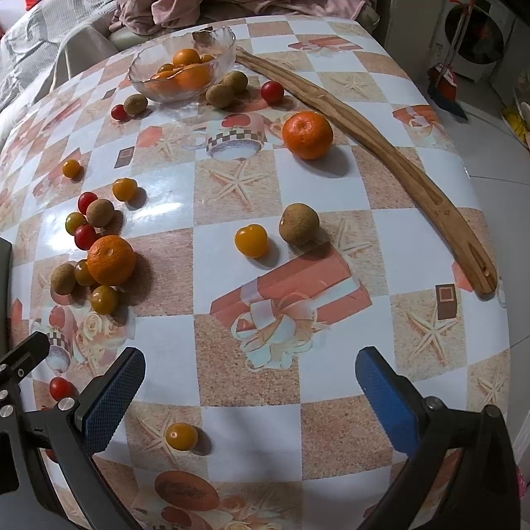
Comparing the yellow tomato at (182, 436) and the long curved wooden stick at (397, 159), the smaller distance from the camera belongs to the yellow tomato.
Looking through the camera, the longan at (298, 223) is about 149mm away.
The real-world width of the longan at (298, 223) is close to 25mm.
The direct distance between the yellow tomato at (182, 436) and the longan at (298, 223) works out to 153mm.
